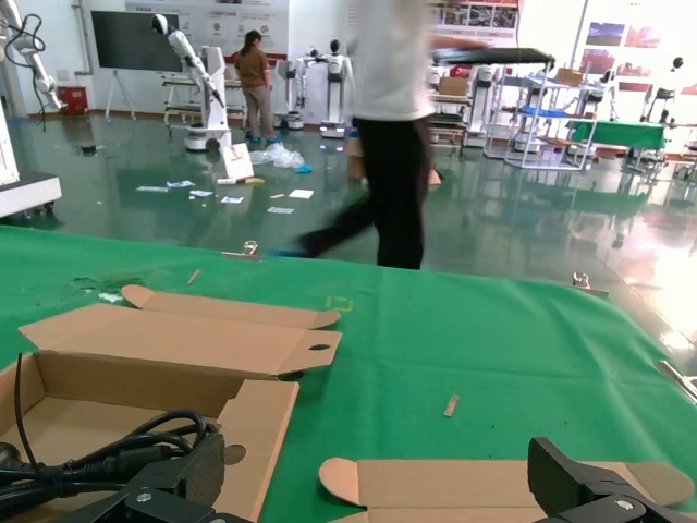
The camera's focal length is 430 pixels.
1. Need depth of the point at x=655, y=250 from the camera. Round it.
Looks like 306 cm.
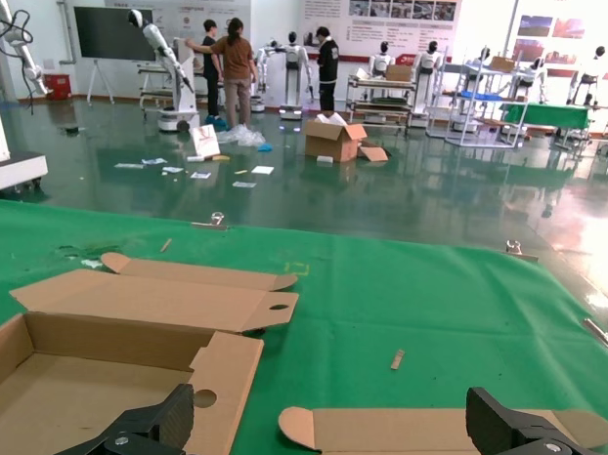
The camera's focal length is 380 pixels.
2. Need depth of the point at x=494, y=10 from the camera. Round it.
Looks like 450 cm.
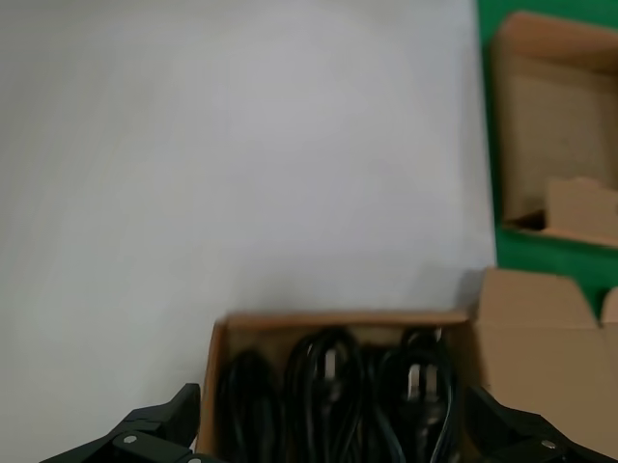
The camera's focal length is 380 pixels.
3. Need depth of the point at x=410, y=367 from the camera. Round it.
Looks like 29 cm.
